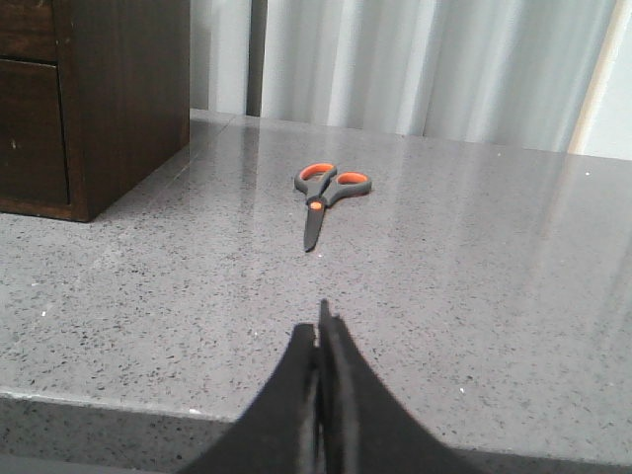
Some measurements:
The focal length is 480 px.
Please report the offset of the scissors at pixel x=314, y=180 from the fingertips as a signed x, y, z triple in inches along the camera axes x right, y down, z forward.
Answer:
(-0.1, -3.2, 16.1)
